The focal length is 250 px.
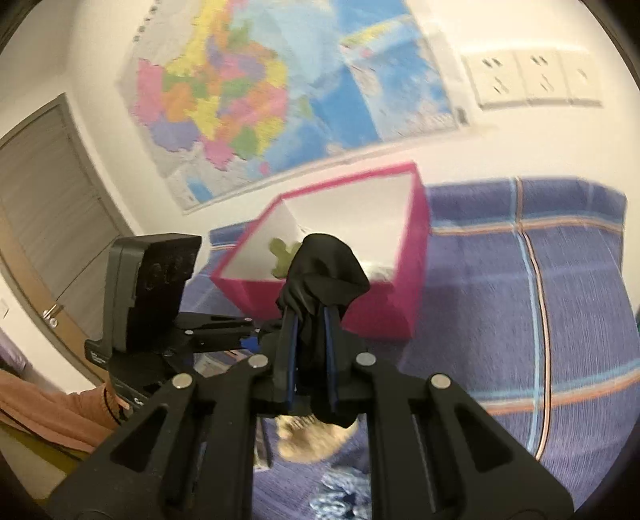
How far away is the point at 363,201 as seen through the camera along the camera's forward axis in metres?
0.439

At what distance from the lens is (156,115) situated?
56.9 centimetres

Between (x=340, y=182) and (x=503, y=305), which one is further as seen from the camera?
(x=340, y=182)

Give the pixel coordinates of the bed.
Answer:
(520, 320)

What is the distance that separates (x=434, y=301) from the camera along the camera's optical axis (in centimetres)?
27.9

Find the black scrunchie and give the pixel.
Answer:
(320,272)

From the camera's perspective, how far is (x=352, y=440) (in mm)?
188

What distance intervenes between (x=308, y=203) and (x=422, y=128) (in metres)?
0.267

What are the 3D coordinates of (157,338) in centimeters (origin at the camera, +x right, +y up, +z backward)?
(-11.5, -6.5, -15.0)

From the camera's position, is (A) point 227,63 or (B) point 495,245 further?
(A) point 227,63

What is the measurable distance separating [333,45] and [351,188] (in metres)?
0.260

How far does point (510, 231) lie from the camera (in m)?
0.301

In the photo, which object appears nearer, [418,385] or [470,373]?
[418,385]

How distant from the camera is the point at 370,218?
459mm

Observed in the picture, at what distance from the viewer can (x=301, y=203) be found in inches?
20.00

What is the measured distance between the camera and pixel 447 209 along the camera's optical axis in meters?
0.371

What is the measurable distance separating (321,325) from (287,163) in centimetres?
44.4

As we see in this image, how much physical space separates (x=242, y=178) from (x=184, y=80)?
31.7cm

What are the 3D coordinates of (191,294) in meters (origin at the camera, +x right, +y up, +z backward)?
(-0.323, -0.117, -0.602)
